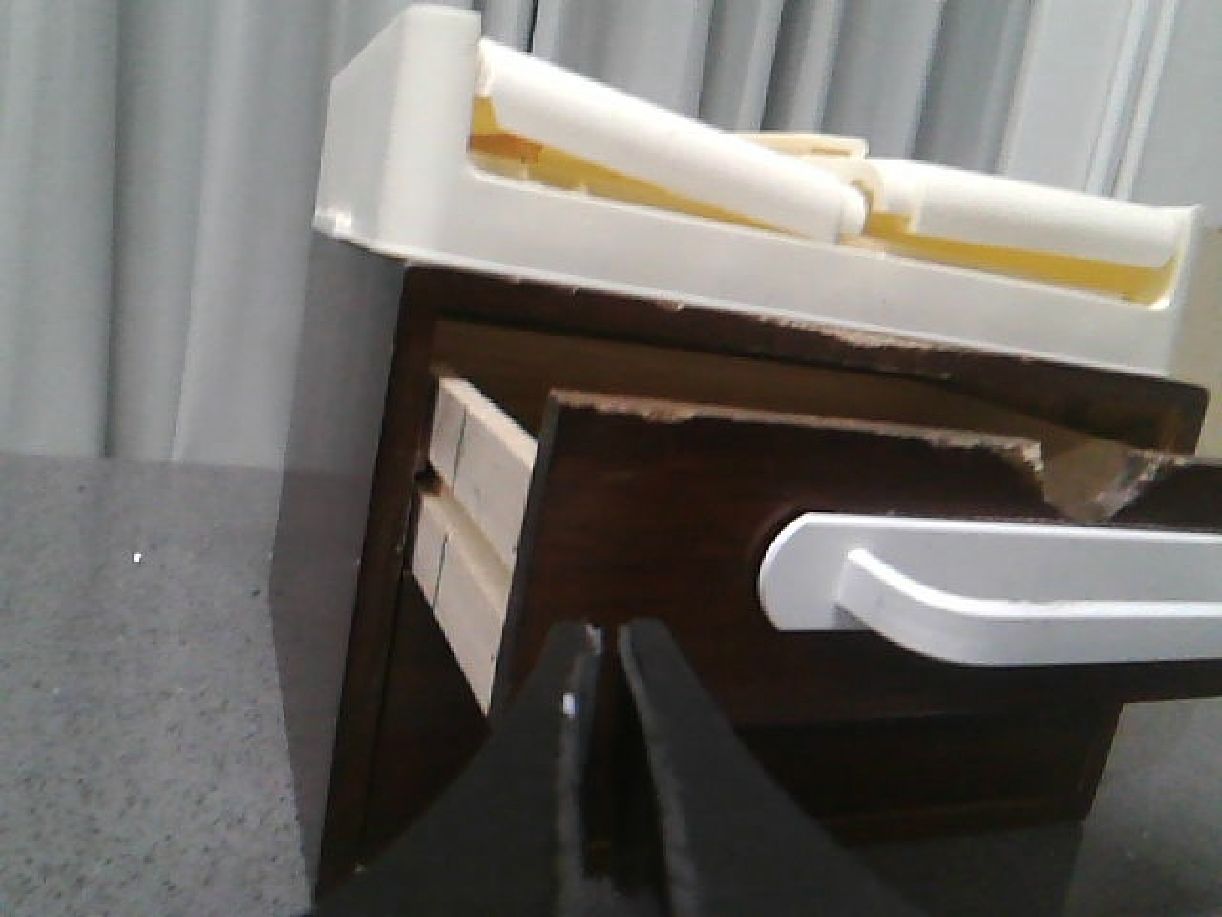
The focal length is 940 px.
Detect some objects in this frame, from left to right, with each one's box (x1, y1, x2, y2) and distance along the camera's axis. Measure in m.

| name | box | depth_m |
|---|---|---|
| white curtain | [0, 0, 1222, 466] | 0.707 |
| dark brown wooden drawer cabinet | [273, 241, 1222, 888] | 0.234 |

